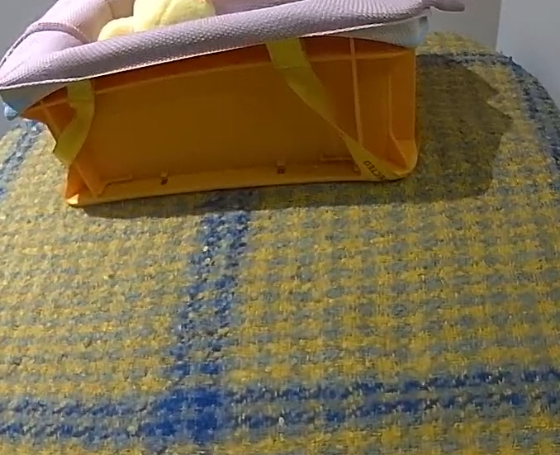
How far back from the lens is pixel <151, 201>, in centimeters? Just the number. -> 39.3
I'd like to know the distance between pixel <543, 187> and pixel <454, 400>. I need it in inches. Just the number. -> 7.3
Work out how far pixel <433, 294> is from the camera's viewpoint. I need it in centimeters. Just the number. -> 29.2
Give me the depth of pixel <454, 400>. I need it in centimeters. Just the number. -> 23.7
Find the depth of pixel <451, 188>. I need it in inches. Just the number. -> 13.7
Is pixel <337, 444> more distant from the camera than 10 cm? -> yes
